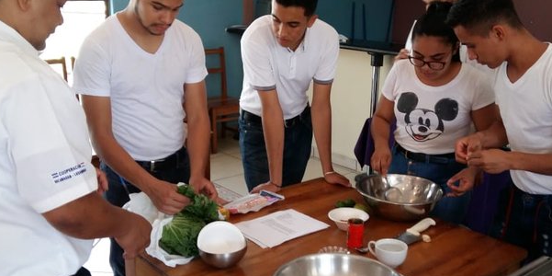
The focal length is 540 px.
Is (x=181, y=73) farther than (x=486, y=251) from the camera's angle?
Yes

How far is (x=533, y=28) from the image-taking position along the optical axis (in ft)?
19.0

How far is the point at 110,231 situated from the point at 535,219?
130 cm

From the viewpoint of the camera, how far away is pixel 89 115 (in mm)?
1769

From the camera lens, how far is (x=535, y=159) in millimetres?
1546

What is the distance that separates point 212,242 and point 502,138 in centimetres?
106

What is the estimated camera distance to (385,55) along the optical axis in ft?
12.6

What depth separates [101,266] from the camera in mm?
2946

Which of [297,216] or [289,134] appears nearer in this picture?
[297,216]

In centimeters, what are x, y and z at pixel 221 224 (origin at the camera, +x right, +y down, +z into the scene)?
(-15, 24, 152)

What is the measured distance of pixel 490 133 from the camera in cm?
184

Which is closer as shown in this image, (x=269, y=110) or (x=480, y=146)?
(x=480, y=146)

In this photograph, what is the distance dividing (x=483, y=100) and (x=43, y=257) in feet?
4.87

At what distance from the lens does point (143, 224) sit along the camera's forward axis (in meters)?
1.36

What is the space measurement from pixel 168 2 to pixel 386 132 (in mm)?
960

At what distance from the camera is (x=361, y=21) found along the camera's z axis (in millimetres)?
6520

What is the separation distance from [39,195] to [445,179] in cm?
142

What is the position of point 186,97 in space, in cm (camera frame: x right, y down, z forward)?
(-33, -15, 205)

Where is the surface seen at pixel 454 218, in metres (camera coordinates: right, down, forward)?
(0.66, 0.30, 1.98)

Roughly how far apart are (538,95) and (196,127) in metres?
1.19

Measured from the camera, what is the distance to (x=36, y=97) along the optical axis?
1.02 meters

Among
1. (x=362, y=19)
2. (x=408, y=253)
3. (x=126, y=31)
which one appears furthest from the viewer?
(x=362, y=19)

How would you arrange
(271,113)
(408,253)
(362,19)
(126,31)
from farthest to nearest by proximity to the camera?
1. (362,19)
2. (271,113)
3. (126,31)
4. (408,253)
